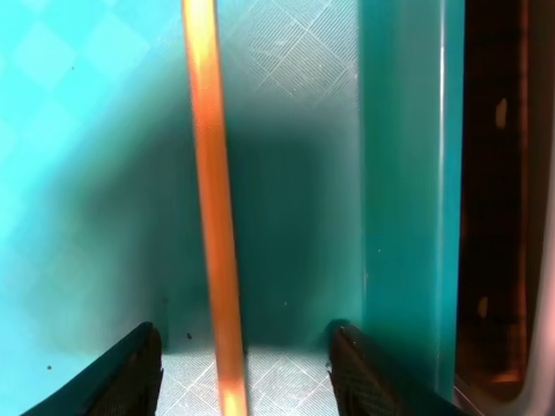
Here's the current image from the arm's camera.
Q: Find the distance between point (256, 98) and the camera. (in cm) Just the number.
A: 8.7
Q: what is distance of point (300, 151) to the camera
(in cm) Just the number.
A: 9.0
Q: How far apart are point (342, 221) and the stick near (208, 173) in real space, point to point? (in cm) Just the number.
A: 3.4
